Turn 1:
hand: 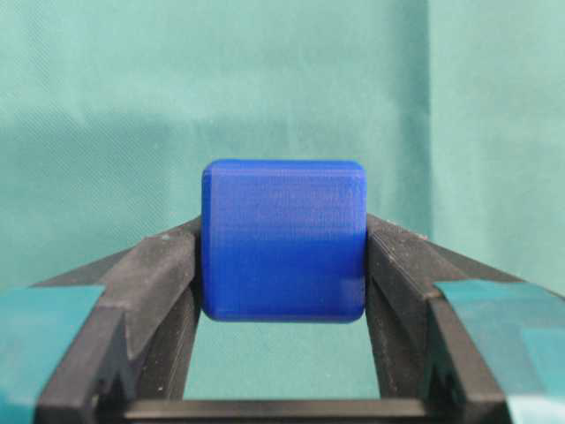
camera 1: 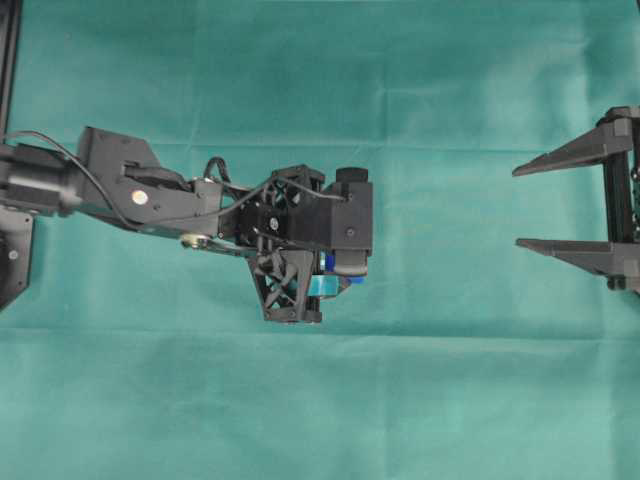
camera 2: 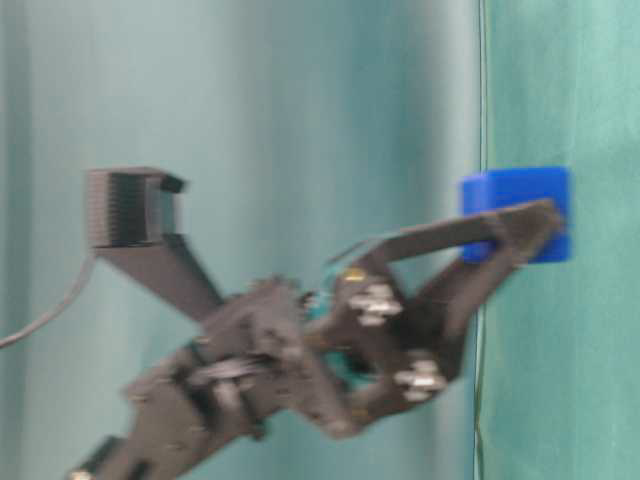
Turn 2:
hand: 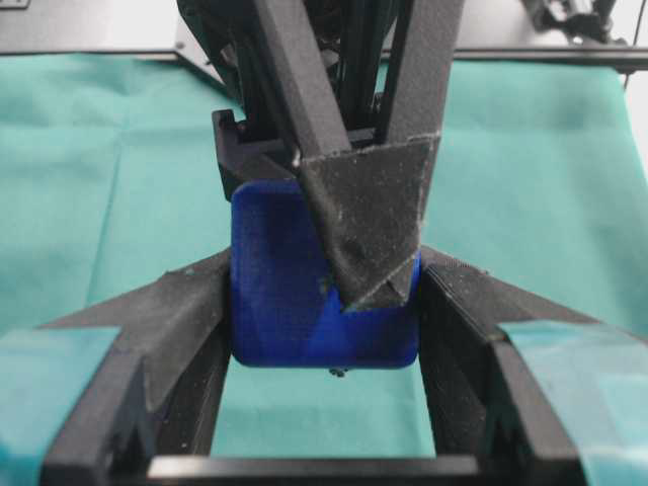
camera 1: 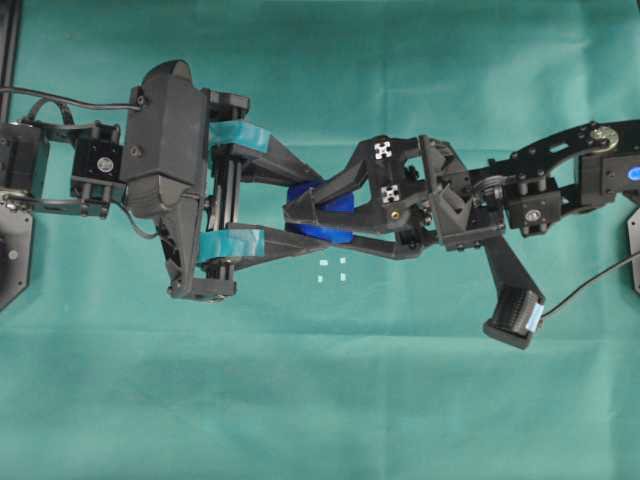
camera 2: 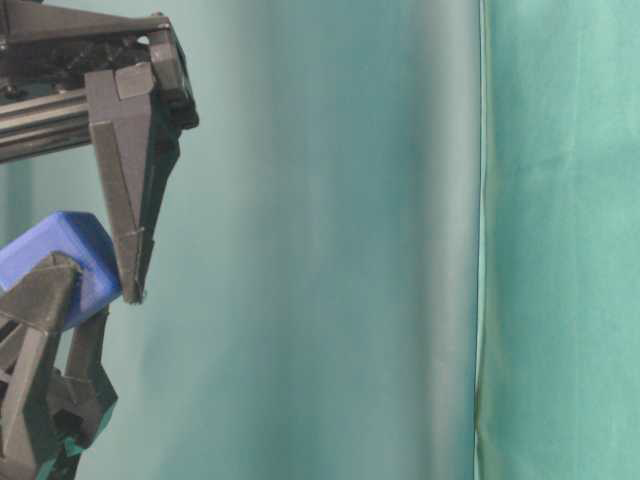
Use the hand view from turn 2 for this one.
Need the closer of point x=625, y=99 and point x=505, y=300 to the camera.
Point x=505, y=300.
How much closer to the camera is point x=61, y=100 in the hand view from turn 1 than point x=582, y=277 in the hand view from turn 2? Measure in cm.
23.8 centimetres.
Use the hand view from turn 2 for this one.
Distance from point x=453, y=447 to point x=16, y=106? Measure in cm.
58.0 centimetres.
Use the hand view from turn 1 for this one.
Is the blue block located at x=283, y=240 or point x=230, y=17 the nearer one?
The blue block located at x=283, y=240.
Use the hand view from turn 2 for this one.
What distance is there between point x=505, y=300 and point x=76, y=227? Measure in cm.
46.2 centimetres.
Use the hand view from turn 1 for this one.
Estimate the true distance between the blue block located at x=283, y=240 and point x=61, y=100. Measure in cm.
17.2 centimetres.
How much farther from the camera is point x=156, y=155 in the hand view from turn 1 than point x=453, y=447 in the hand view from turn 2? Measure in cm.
13.2 centimetres.
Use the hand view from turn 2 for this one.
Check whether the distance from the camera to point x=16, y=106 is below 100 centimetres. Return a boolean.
True
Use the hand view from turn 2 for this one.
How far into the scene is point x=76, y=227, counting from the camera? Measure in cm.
52.0 centimetres.
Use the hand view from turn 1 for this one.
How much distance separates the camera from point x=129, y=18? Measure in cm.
26.3 centimetres.
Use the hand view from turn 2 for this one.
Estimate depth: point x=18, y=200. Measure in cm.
53.5 centimetres.
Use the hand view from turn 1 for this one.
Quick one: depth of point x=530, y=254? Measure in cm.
25.7 centimetres.
